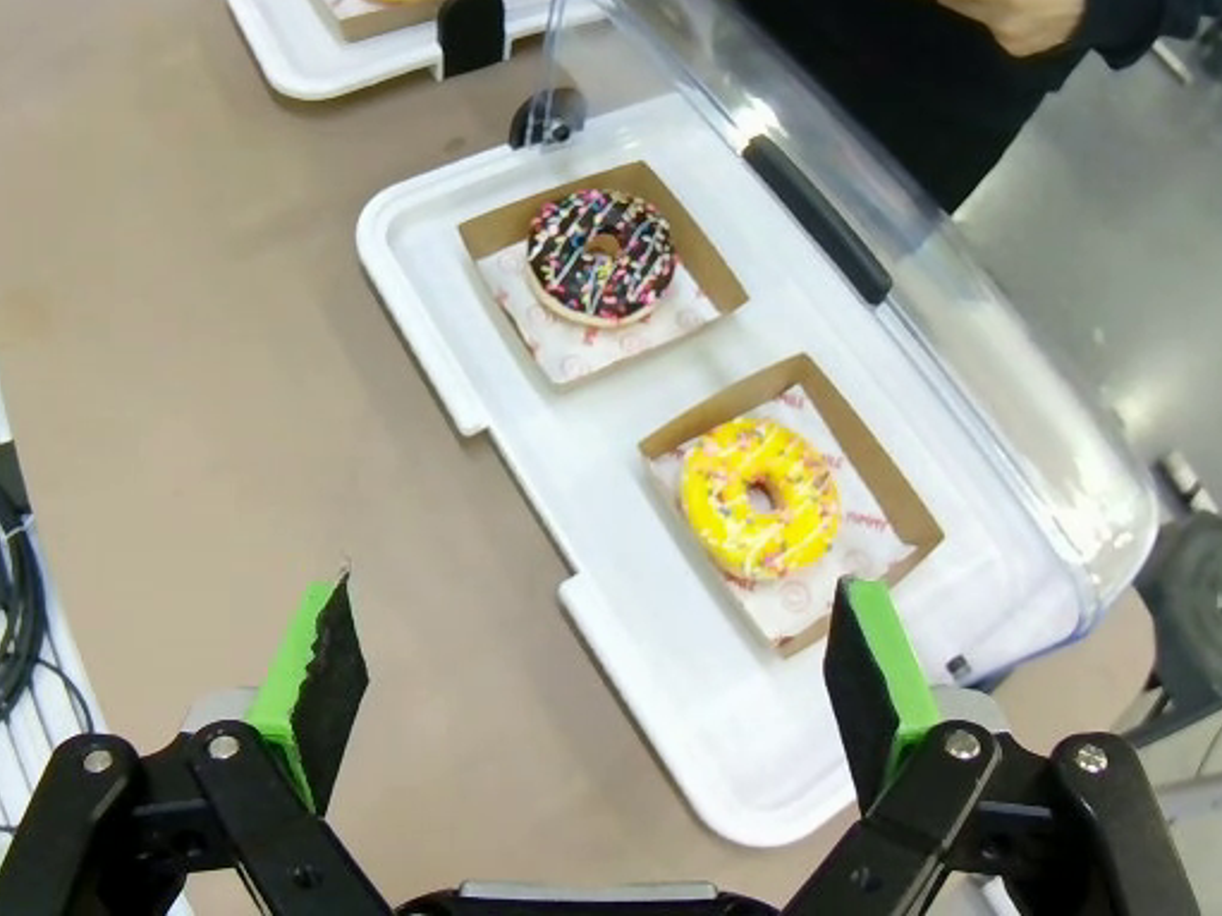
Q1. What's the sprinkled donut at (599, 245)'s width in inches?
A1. About 3.5 inches, judging by the image.

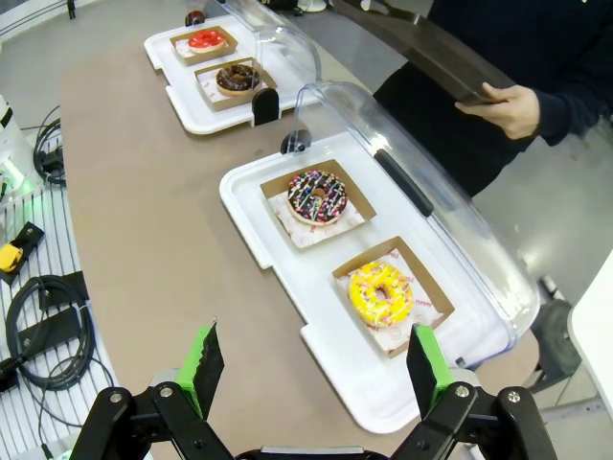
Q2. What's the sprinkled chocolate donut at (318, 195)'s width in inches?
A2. About 3.5 inches, judging by the image.

